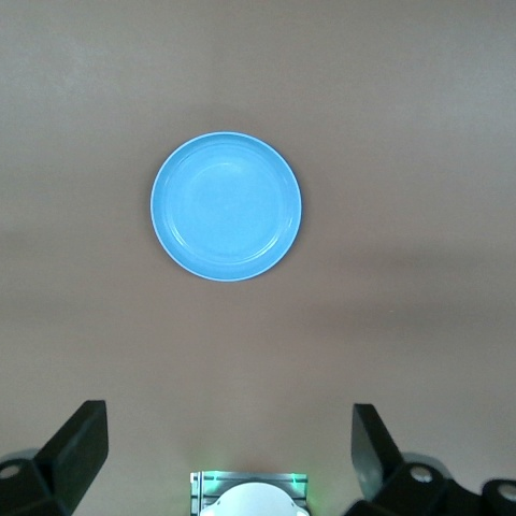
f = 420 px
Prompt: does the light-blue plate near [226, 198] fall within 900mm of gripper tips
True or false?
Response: True

